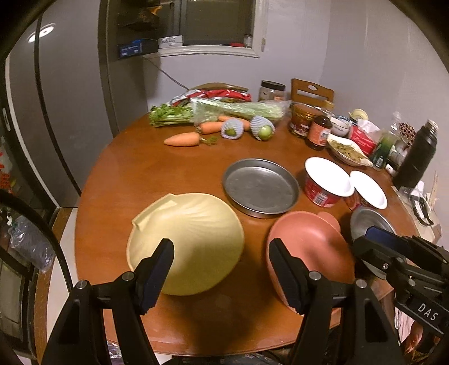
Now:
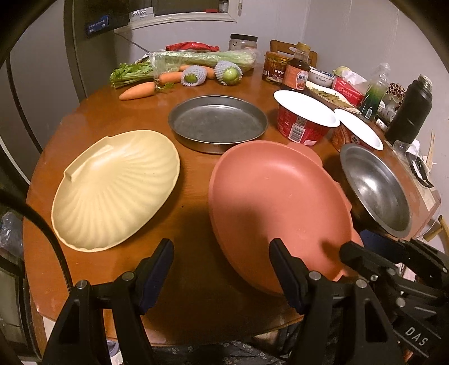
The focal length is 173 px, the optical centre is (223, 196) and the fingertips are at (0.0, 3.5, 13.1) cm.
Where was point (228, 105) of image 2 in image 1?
[266, 168]
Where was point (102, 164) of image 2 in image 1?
[167, 218]
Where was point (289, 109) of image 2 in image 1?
[317, 182]
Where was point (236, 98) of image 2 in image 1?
[273, 163]
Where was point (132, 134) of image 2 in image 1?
[194, 195]
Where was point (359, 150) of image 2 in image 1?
[367, 211]
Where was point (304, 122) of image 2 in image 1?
[327, 193]
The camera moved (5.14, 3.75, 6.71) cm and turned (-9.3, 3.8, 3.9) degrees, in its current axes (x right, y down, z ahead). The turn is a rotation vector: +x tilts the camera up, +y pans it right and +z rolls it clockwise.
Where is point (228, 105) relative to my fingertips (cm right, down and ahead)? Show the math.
In image 1: (266, 168)
Lens distortion: too large to triangulate
Depth by eye ≈ 26.5 cm
Right of the camera ≈ 1.0 cm
Down from the camera ≈ -15.5 cm
From the fingertips = (right, down, depth) - fingertips = (1.0, -15.5, 26.5) - (0.0, 3.5, 13.1) = (1.0, -19.0, 13.4) cm
Is that point where the fingertips would close? no
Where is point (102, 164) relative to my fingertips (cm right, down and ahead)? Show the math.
In image 1: (167, 218)
Lens distortion: too large to triangulate
Depth by eye ≈ 16.9 cm
Right of the camera ≈ -14.6 cm
Down from the camera ≈ -3.9 cm
From the fingertips = (right, down, depth) - fingertips = (-14.6, -3.9, 16.9) - (0.0, 3.5, 13.1) = (-14.6, -7.4, 3.8) cm
Is that point where the fingertips would close? no
